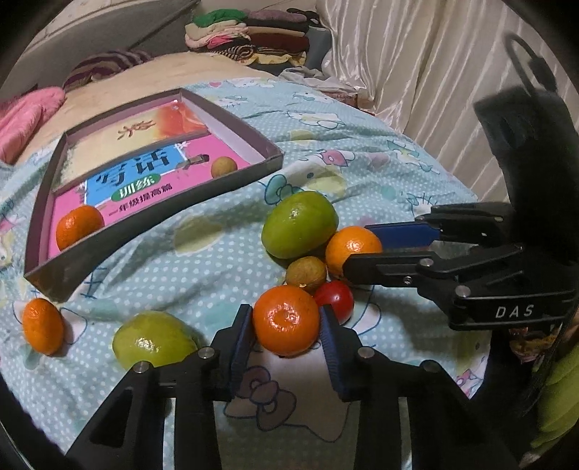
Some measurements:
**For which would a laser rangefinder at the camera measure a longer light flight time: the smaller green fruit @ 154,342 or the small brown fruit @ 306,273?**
The small brown fruit.

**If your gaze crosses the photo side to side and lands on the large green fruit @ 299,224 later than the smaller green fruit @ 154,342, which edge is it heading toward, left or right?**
Right.

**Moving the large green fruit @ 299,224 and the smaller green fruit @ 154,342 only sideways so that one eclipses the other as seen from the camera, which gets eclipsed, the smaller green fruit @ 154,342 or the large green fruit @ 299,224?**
The large green fruit.

